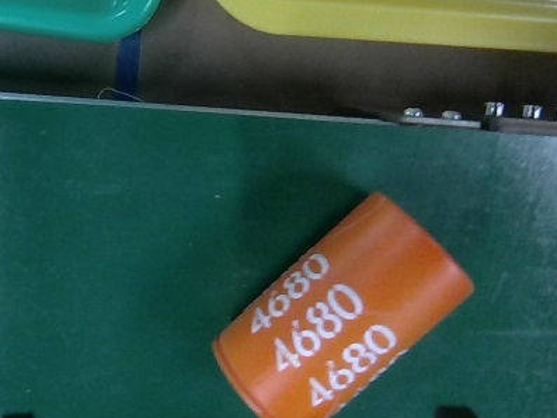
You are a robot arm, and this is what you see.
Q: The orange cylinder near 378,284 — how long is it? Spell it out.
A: eighty-one millimetres
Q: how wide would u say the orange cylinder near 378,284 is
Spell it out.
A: forty-six millimetres
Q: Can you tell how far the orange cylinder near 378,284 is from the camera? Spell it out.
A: two hundred eleven millimetres
